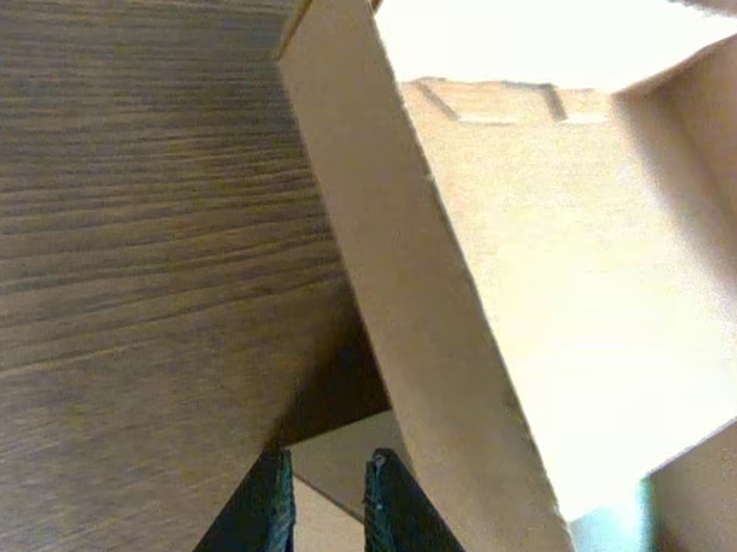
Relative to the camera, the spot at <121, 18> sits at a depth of 6.6 inches.
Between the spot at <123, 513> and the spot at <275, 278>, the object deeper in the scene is the spot at <275, 278>.
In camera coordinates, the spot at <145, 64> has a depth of 6.8 inches.
